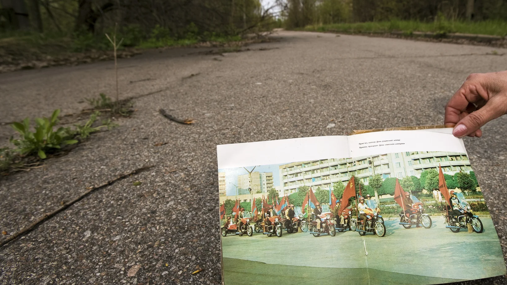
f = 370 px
As the crow flies, the surface at x=245, y=174 to the open photo book @ x=351, y=217 is 14.7cm.
As the crow flies, the surface at x=358, y=171 to the surface at x=230, y=244 is 18.5cm.
Measured from the camera, the open photo book is 46.9cm away.
